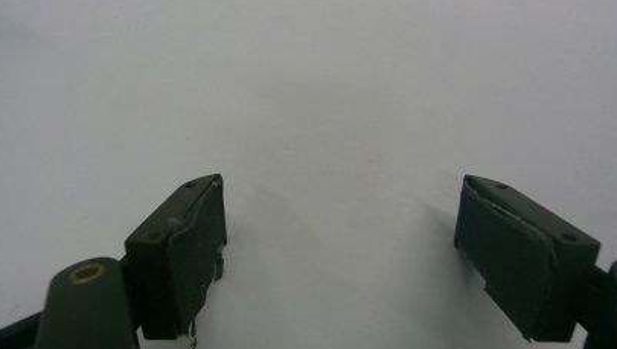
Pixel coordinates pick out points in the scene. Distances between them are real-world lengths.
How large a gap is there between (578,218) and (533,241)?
7.0 centimetres

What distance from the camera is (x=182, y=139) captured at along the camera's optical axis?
12.7 centimetres

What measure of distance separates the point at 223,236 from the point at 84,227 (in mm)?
49

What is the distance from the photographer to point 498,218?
0.073m

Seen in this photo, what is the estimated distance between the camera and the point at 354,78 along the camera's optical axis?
0.465ft

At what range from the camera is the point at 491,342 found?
0.309 feet

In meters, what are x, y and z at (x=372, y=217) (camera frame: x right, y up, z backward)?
(0.022, -0.014, -0.112)

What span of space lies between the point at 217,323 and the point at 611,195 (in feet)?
0.466

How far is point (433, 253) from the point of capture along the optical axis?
0.106 metres

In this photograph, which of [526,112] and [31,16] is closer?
[526,112]

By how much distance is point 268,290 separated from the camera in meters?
0.101

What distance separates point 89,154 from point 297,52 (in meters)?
0.094

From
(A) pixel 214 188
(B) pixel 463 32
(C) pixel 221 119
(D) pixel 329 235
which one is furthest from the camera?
(B) pixel 463 32

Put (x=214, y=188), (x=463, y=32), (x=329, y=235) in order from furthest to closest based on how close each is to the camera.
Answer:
(x=463, y=32)
(x=329, y=235)
(x=214, y=188)

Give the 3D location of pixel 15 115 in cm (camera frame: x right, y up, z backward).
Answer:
(-11.6, 2.4, -13.2)

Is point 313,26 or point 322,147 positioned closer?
point 322,147

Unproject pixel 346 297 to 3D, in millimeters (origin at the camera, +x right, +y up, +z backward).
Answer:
(12, -38, -100)

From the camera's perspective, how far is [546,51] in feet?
0.498

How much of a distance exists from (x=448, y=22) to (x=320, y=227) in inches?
4.86

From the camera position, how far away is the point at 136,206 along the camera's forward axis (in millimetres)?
114

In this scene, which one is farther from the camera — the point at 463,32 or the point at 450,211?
the point at 463,32

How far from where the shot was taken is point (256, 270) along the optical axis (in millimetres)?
104
